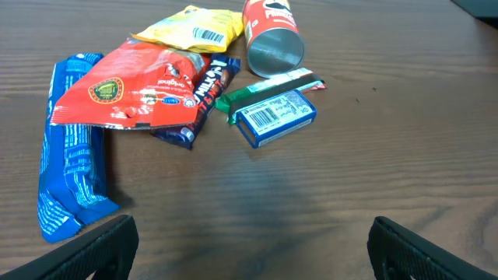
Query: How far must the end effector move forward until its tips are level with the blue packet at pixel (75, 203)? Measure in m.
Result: approx. 0.068 metres
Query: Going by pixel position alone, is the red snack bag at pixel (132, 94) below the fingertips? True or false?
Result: false
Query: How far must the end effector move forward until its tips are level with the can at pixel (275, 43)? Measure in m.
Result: approx. 0.232 metres
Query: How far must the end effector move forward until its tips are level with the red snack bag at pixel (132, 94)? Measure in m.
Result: approx. 0.139 metres
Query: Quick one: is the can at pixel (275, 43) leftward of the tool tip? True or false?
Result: false
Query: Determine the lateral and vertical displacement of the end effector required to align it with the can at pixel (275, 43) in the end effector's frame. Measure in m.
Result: 0.028 metres right / 0.045 metres up
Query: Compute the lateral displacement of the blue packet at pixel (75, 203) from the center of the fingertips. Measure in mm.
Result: 124 millimetres left
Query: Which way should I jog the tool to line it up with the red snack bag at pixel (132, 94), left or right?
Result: left
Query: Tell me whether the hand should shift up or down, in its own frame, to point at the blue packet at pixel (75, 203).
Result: down
